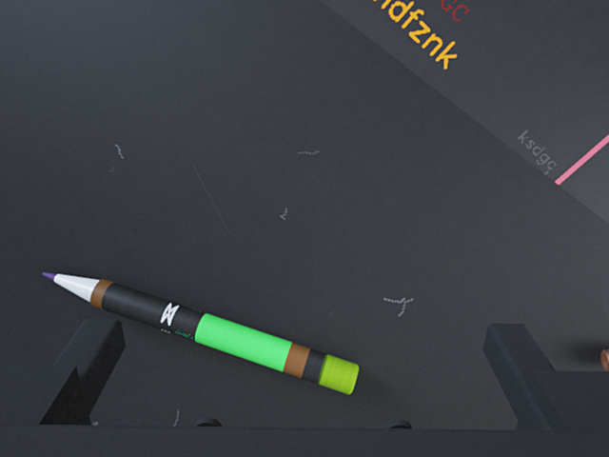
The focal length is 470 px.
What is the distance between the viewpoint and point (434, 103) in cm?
17.5

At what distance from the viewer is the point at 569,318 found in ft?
0.60

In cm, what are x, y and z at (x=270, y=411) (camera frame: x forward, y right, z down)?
(22.0, -1.6, 8.5)

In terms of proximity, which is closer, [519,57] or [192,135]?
[519,57]

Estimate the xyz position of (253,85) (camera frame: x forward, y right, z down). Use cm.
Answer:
(18.6, -2.0, -5.6)

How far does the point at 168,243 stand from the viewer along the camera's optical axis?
0.21 metres

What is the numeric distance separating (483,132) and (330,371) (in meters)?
0.11

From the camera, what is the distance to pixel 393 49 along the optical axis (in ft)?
0.57

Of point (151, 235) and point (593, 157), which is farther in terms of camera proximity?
point (151, 235)

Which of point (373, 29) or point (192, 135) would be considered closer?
point (373, 29)

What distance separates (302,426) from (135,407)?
0.08 meters

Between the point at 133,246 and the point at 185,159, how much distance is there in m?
0.05

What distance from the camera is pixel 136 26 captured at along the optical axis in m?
0.19

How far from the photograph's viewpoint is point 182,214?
0.672 ft

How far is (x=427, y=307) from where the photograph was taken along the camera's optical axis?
0.19 metres

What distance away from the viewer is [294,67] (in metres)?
0.18

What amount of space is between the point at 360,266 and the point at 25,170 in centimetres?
15.6
